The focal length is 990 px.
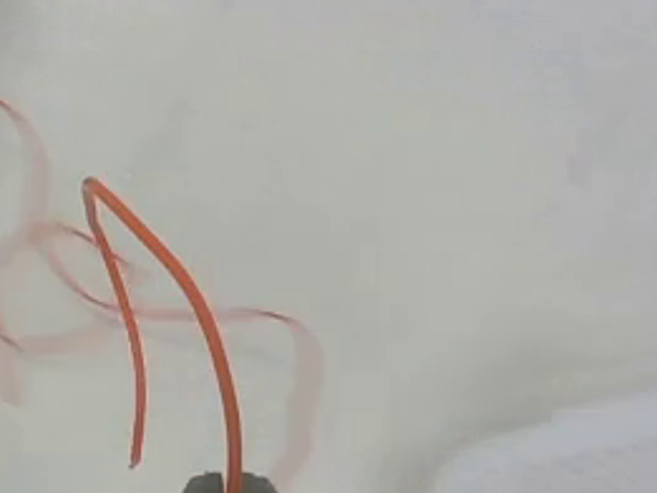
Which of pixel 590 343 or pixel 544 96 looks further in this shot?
pixel 544 96

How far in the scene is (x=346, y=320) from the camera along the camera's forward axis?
1.732 feet

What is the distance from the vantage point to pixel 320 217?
1.803ft

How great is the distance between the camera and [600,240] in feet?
1.845

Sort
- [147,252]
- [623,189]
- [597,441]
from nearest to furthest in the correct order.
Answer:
[597,441] < [147,252] < [623,189]

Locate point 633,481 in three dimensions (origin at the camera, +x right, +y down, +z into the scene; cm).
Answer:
(13.9, 10.7, 45.3)

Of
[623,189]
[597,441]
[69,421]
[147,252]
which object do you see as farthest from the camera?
[623,189]

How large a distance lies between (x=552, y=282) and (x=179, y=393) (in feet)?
0.687

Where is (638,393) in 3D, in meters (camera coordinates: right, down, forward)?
(0.164, 0.077, 0.531)

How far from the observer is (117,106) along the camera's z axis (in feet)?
1.845

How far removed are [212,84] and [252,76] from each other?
2.3cm

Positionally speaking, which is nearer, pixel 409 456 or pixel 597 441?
pixel 597 441

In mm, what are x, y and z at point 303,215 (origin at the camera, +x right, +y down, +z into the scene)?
(-13, -18, 549)

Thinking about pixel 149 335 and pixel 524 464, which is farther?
pixel 149 335

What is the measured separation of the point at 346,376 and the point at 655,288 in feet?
0.582

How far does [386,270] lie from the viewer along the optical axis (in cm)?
54.2

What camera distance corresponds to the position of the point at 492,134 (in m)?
0.580

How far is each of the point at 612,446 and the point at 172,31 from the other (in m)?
0.338

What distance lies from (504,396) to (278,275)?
0.135 metres

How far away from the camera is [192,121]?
56.4cm

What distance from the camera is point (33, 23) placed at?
1.893 feet

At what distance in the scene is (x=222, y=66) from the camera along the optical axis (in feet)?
1.898

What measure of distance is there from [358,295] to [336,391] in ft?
0.179
